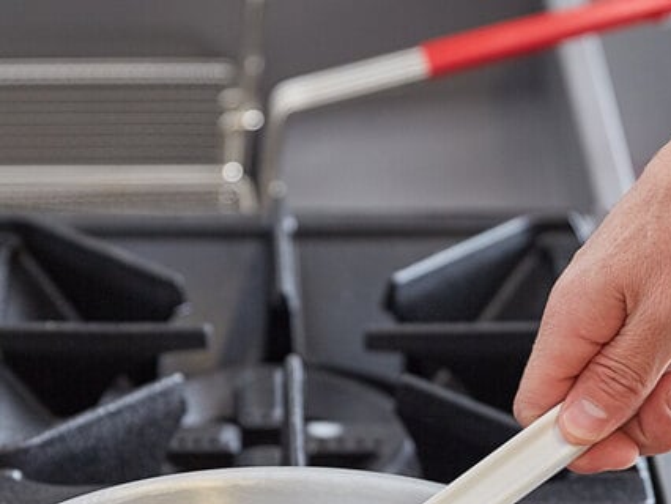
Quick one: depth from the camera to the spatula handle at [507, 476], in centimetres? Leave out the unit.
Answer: 99.3
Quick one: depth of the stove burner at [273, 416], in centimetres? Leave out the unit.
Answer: 121.6
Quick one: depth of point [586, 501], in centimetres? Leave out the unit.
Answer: 111.8
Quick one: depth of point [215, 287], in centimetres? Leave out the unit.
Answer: 133.3
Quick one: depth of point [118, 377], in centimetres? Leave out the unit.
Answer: 123.5
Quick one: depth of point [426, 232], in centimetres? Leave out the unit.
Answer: 137.5
